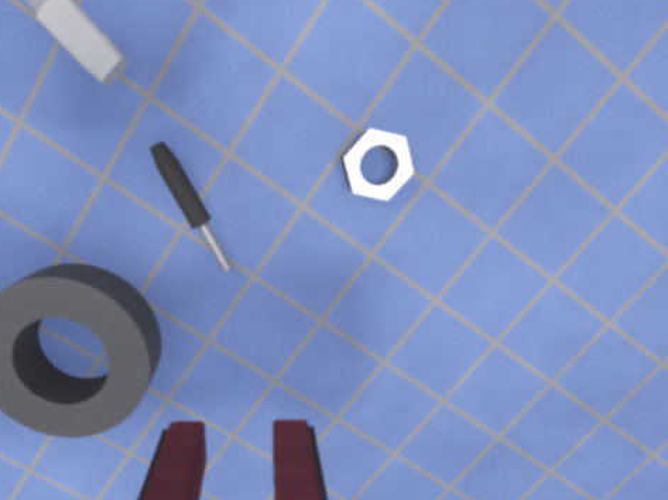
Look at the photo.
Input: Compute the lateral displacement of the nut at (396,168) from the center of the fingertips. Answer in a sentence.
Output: I need to move sideways to line up with the nut at (396,168), and the move is 4.9 cm right.
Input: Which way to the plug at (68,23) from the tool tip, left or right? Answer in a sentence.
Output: For alignment with the plug at (68,23), the direction of travel is left.
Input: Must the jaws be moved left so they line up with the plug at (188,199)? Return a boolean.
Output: True
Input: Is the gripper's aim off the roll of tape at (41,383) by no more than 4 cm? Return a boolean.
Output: False
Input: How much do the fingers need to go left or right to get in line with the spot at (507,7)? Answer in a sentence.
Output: The left-right offset of the spot at (507,7) with respect to the end effector is 8.1 cm right.
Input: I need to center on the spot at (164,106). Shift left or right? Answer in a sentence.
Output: With respect to the fingers, the spot at (164,106) is located on the left.
